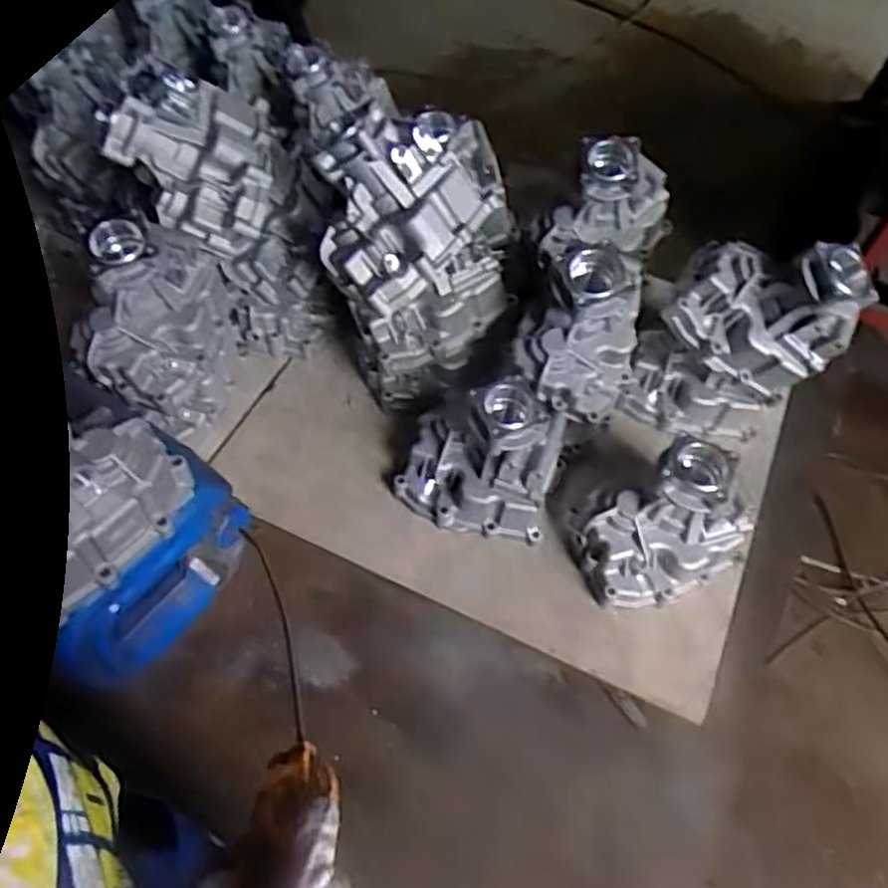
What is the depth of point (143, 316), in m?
1.04
